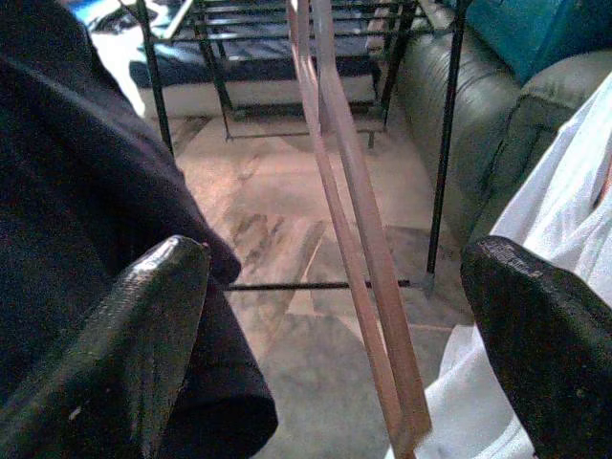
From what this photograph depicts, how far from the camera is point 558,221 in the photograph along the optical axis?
292 millimetres

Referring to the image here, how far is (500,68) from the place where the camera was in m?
0.719

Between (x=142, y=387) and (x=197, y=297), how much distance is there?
3.2 centimetres

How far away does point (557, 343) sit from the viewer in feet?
0.216

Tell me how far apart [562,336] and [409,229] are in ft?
3.194

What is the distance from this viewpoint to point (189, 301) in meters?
0.088

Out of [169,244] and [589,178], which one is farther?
[589,178]

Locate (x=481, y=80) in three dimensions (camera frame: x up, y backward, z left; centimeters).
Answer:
(26.9, -72.5, -32.6)

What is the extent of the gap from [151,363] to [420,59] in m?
1.045

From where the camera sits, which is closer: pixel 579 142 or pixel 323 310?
pixel 579 142

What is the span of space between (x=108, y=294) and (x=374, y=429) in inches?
29.96

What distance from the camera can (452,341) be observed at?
2.654 ft

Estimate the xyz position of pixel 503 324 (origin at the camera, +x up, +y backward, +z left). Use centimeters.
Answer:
(-2.1, -8.3, -4.2)

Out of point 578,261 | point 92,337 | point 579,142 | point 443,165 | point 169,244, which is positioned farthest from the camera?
point 443,165

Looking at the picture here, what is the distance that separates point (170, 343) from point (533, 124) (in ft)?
2.133

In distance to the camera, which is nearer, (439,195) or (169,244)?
(169,244)

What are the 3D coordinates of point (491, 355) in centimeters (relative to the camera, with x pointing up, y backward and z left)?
(-3.0, -8.9, -4.2)

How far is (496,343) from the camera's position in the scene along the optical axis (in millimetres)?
86

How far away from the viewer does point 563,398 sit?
0.065 metres

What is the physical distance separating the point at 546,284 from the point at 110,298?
0.077 metres

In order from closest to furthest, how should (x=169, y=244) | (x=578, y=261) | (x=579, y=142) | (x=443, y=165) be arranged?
1. (x=169, y=244)
2. (x=578, y=261)
3. (x=579, y=142)
4. (x=443, y=165)

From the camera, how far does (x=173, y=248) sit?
0.087 metres

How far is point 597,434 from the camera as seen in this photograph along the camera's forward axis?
0.060 m
